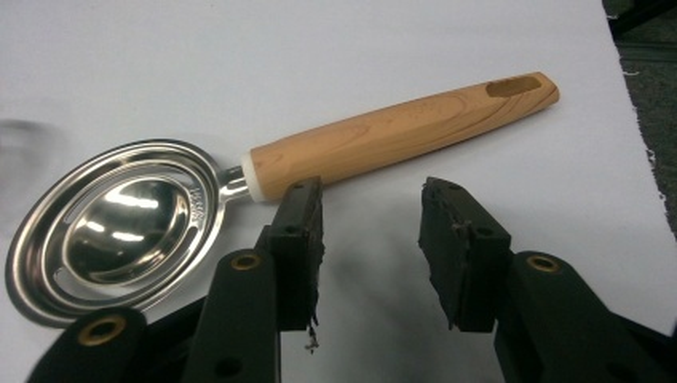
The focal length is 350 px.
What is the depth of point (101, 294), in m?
0.111
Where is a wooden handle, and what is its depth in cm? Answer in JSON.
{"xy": [399, 136], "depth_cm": 12.4}
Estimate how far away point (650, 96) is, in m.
0.946
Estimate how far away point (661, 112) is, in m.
0.910
